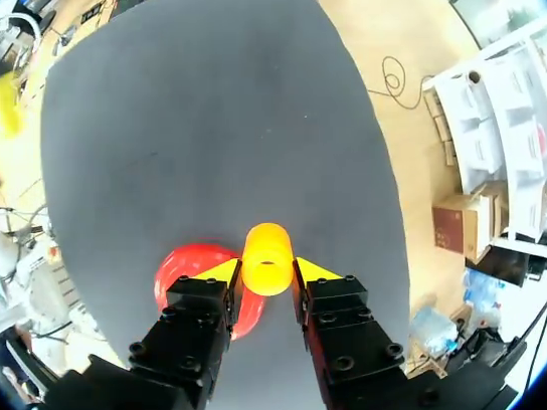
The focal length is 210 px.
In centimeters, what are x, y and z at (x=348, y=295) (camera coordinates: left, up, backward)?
(-3.1, -3.9, -8.0)

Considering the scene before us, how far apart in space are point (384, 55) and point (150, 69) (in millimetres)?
1377

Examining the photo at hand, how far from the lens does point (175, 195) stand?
0.284 metres

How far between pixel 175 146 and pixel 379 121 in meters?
1.115

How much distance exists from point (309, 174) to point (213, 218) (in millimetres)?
148

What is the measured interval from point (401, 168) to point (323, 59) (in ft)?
3.404

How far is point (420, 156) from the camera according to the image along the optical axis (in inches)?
41.92

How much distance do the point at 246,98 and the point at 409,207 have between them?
120.3 centimetres

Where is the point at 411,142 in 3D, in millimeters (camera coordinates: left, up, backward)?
(-839, 360, -1050)

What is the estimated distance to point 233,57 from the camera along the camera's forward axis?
0.853 feet

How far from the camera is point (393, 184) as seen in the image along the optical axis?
303 millimetres

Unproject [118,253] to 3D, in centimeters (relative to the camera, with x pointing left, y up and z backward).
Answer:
(26.6, -9.1, -28.9)

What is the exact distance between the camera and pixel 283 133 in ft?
0.927

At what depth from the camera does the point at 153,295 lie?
30.2 centimetres

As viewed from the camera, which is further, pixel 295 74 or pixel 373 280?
pixel 373 280

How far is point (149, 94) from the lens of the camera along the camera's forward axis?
259mm

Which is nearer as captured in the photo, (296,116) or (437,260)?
(296,116)

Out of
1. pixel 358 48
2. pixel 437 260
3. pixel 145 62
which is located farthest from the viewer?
pixel 437 260

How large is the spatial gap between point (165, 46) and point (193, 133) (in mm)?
176

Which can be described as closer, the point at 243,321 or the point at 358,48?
the point at 243,321

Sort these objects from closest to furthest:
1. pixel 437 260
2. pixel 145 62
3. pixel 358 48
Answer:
1. pixel 145 62
2. pixel 358 48
3. pixel 437 260

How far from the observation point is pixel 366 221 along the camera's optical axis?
1.009 feet

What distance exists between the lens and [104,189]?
0.273 metres
